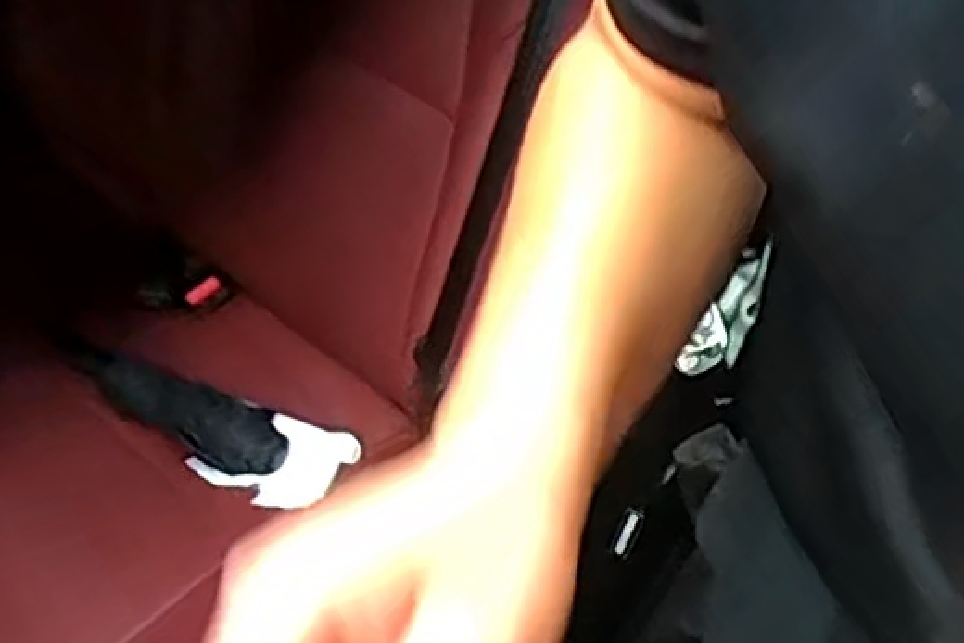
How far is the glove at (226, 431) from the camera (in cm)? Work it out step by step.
Edges: (54, 340), (363, 453)
Physical size ≈ 33.1 cm
Size in the image = sqrt((363 - 54)^2 + (453 - 340)^2) = 329 px
Focal length ≈ 1040 px
Distance from the camera = focal length * physical size / size in the image = 1040 * 33.1 / 329 = 104.6 cm
